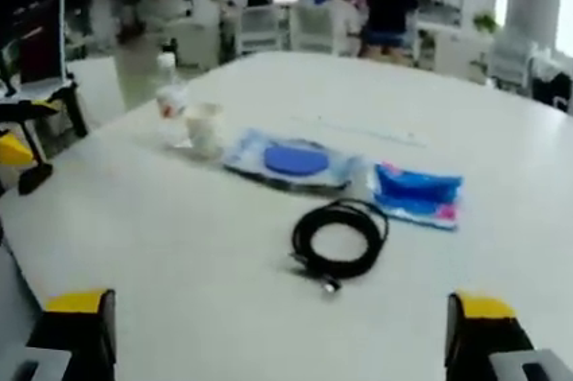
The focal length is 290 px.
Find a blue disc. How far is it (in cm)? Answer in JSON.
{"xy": [290, 160], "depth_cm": 44.4}
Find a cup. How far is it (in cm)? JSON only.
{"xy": [197, 120], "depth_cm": 44.0}
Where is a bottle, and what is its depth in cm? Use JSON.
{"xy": [170, 84], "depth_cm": 46.6}
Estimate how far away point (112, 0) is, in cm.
406.2
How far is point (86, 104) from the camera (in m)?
1.727
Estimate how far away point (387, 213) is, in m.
0.351
